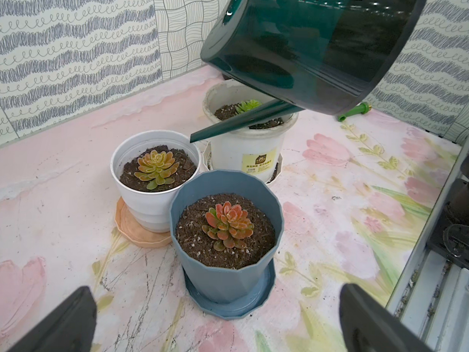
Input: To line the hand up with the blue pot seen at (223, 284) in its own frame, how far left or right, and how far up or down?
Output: It's 1 centimeter right and 16 centimeters down.
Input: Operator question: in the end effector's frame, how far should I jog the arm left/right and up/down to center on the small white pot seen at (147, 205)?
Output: Shift 9 centimeters left and 13 centimeters down.
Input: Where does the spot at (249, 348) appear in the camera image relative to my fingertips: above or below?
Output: The spot at (249, 348) appears below the fingertips in the camera image.
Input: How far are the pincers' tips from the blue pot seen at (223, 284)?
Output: Something like 21 centimeters.
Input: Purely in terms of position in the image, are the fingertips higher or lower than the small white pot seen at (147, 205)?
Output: The fingertips are lower in the image.
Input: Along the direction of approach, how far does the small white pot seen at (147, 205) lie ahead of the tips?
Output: Approx. 22 centimeters.
